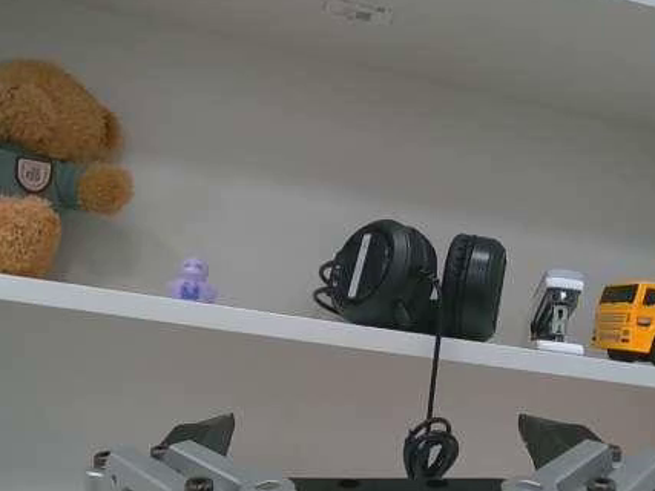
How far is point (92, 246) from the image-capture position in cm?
68.1

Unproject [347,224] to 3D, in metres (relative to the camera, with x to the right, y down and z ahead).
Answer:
(0.025, -0.024, 0.726)

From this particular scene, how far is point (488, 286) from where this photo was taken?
0.51m

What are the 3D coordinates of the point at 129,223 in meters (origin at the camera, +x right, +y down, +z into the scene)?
(-0.224, -0.024, 0.691)

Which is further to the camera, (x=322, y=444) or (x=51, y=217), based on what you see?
(x=322, y=444)

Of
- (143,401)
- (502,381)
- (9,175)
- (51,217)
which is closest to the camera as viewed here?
(51,217)

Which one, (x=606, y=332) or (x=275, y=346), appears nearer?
(x=606, y=332)

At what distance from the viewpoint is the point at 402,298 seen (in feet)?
1.65

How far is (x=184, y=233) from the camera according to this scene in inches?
27.48

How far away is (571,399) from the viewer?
73.0cm

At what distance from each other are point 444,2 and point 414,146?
0.19 meters

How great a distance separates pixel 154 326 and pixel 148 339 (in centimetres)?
1.7

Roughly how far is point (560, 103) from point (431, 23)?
23.2cm

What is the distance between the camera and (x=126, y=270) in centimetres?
68.3

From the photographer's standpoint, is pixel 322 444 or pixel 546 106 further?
pixel 546 106

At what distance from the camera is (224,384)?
2.232ft

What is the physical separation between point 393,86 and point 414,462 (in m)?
0.48

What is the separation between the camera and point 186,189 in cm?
70.5

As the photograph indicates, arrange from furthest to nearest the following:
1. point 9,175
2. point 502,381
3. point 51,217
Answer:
point 502,381
point 9,175
point 51,217

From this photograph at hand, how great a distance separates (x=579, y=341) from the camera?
73.0 centimetres

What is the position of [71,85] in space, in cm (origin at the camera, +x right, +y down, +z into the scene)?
(-26.4, -16.5, 64.0)

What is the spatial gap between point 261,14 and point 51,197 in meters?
0.29

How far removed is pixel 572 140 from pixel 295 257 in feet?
1.29
